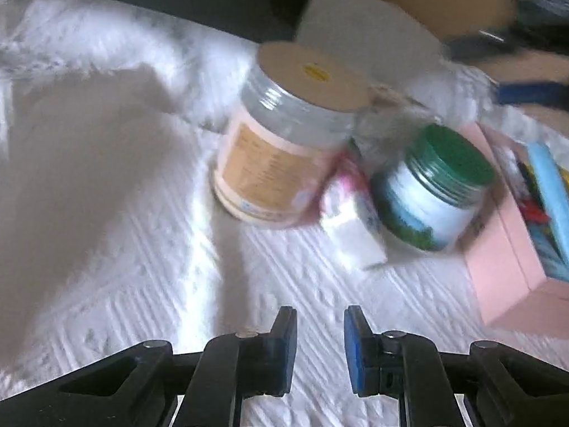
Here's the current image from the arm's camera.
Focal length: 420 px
Which piece, right or left, would the tan-lidded jar at (283,147) land in if the picture were sliced top to bottom at a point between the tan-lidded jar at (283,147) and the green-lidded jar at (434,193)?
Left.
If a flashlight at the rolled light-blue mask were aimed straight at the tan-lidded jar at (283,147), which way across the photo would its beam point, right or left?
Left.
Would shoving the rolled light-blue mask rightward bring it closer to the middle of the picture?
No.
